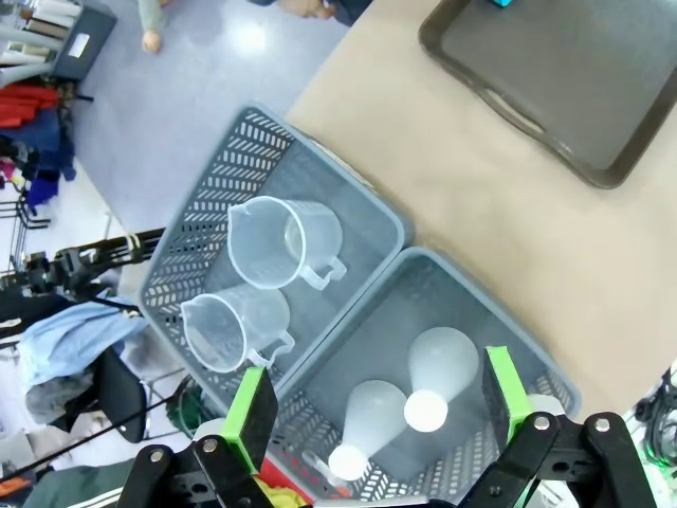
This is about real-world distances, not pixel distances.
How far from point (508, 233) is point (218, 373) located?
15.30 inches

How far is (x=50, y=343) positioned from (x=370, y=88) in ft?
5.407

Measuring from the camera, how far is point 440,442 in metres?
0.458

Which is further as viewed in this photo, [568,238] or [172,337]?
[172,337]

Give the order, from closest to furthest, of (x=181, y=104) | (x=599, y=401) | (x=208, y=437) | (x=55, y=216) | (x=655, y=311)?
(x=208, y=437) < (x=655, y=311) < (x=599, y=401) < (x=181, y=104) < (x=55, y=216)

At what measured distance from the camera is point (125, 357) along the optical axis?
6.700ft

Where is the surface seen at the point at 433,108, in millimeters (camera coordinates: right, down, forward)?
(108, -178, 420)

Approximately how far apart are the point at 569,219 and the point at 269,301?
1.225 feet

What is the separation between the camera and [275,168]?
50.0 cm

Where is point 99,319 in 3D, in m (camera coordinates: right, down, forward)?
(-1.145, 0.278, 1.558)

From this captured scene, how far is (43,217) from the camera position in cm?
232.7

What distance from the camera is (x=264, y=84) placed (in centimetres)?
150.8

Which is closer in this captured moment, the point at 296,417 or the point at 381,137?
the point at 381,137

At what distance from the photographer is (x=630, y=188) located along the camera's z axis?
0.346m

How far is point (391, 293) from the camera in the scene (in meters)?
0.460

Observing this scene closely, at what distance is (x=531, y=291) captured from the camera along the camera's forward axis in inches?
15.96

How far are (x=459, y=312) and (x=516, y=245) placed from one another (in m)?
0.103

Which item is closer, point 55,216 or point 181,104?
point 181,104

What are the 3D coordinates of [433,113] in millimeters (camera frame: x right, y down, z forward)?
(107, -172, 422)

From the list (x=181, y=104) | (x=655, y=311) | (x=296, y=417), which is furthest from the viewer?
(x=181, y=104)

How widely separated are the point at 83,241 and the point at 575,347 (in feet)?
8.553

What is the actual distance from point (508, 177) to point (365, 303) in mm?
219

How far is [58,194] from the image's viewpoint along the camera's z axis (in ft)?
7.232
